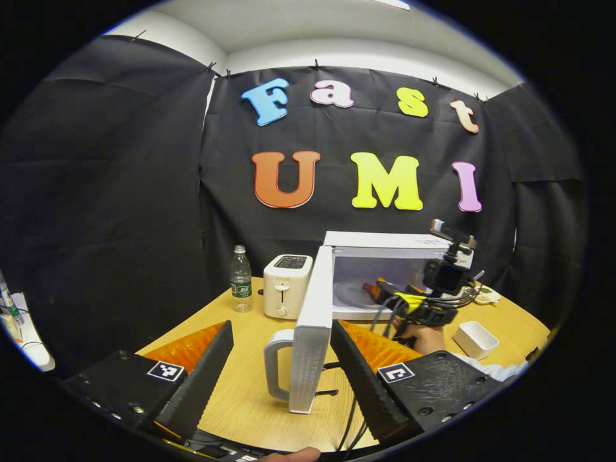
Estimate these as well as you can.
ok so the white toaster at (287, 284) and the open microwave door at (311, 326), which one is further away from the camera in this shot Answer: The white toaster is deeper.
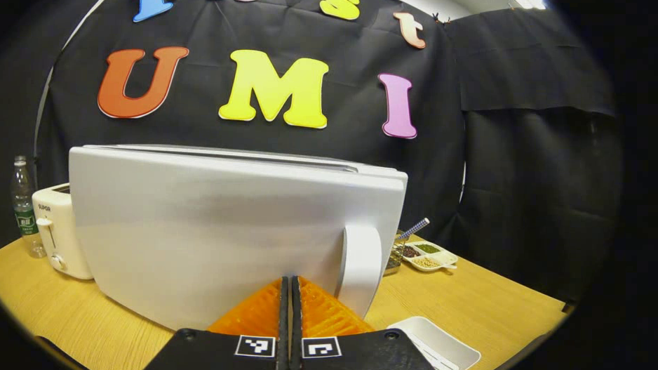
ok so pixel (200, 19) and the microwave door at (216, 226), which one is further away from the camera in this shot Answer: Pixel (200, 19) is deeper.
